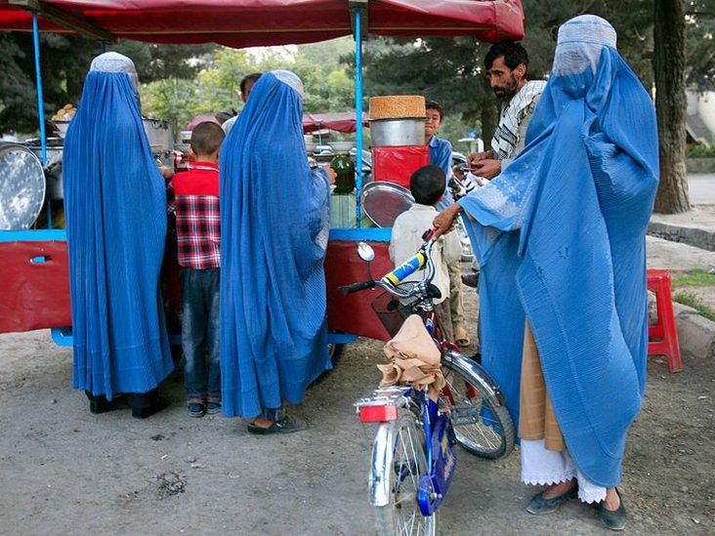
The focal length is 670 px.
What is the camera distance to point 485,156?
385 cm

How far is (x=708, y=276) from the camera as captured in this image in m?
6.84

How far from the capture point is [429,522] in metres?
2.37

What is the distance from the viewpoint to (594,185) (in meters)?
2.36

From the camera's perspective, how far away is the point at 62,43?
16136 millimetres

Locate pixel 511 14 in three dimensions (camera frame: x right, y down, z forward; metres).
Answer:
(0.95, -1.57, 4.15)

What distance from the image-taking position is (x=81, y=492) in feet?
9.63

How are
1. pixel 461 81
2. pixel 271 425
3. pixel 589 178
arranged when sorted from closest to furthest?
1. pixel 589 178
2. pixel 271 425
3. pixel 461 81

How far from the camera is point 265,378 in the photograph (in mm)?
3359

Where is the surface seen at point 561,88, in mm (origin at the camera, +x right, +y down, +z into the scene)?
(748, -660, 2460)

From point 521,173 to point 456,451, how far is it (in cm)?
146

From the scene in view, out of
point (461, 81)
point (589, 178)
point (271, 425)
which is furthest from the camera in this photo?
point (461, 81)

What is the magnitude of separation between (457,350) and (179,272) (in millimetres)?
1744

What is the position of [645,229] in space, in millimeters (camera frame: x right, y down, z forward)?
(1107, -147, 2574)

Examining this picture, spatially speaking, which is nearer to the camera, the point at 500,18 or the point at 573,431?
the point at 573,431

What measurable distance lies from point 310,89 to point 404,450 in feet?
110

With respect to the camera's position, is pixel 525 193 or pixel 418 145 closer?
pixel 525 193

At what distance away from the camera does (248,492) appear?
291cm

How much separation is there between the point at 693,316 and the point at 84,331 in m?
4.11

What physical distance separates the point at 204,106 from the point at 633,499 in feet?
123

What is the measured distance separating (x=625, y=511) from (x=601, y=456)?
1.12ft

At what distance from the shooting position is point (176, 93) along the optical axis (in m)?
38.0

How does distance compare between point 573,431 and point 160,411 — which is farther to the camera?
point 160,411
